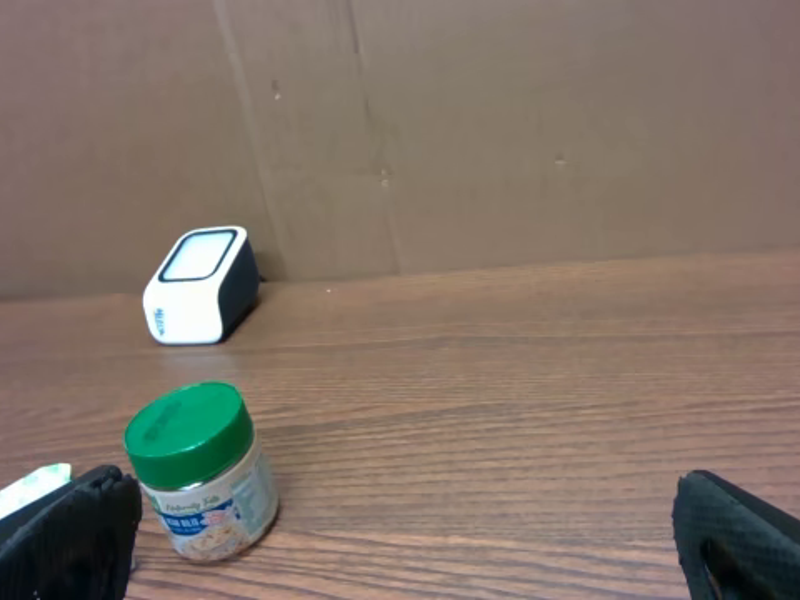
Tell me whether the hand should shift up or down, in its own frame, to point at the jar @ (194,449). In the end effector's frame, pointing straight at the jar @ (194,449) requires the gripper to move down.
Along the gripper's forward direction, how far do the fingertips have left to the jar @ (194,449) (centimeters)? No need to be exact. In the gripper's forward direction, the gap from the tips to the jar @ (194,449) measures 15 centimeters.
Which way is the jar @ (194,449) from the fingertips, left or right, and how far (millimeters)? Compared with the fingertips, the jar @ (194,449) sits off to the side by 116 millimeters to the left.
